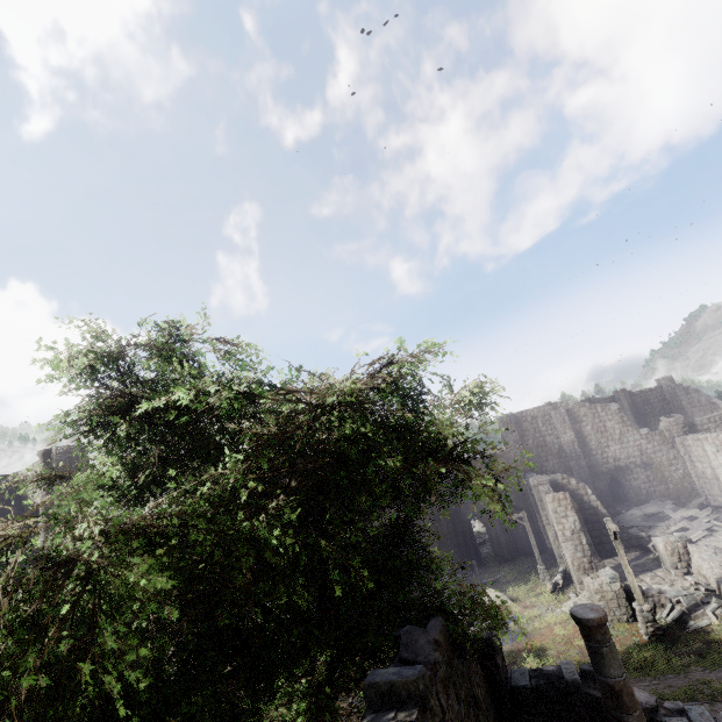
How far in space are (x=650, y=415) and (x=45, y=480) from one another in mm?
54466

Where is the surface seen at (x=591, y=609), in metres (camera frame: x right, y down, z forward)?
(4.29, 4.66, 6.91)

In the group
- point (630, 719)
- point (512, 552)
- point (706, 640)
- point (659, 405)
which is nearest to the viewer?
point (630, 719)

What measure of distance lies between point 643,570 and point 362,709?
85.1 feet

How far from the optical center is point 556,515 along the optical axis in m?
23.1

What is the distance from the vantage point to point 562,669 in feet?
29.9

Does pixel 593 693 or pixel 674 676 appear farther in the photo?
pixel 674 676

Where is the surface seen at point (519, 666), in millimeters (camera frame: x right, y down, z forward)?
(6692, 12996, 15650)

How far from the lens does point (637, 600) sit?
16.3m

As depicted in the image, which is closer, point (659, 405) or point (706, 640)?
point (706, 640)

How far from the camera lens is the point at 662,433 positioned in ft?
116

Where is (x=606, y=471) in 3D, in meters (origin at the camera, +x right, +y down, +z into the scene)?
(23.71, 10.82, 35.95)

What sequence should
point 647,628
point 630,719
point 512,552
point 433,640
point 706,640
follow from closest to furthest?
point 433,640, point 630,719, point 706,640, point 647,628, point 512,552

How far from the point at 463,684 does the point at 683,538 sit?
2249 centimetres

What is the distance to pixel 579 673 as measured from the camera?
909 centimetres

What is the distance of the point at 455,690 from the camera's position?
5.80 m

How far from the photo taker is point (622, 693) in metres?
6.33

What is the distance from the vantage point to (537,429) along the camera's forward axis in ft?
126

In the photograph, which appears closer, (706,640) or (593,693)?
(593,693)

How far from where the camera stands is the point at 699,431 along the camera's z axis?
34.5 metres

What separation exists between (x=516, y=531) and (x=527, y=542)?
129 centimetres

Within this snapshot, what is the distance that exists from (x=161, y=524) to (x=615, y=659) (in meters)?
7.88

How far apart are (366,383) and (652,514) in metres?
34.7
